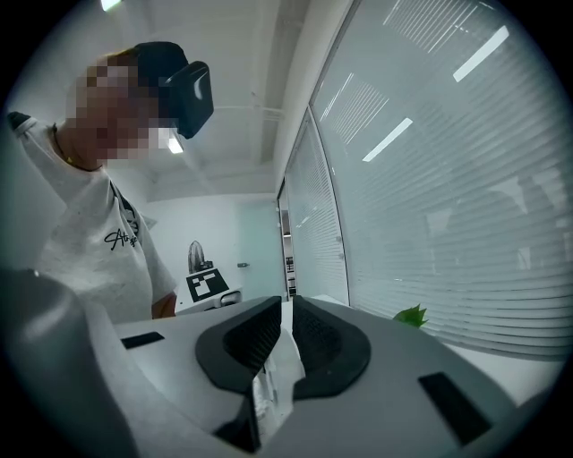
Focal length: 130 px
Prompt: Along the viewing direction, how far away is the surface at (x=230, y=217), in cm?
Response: 247.9 centimeters.

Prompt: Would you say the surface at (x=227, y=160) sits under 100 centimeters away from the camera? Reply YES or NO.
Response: NO.

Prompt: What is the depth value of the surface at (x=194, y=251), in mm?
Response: 2125 millimeters.

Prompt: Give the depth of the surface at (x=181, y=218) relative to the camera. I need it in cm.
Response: 226.4 centimeters.

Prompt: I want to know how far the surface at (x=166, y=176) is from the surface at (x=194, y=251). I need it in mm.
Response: 1897 millimeters.

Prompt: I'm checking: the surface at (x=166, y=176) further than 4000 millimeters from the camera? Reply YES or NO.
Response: NO.

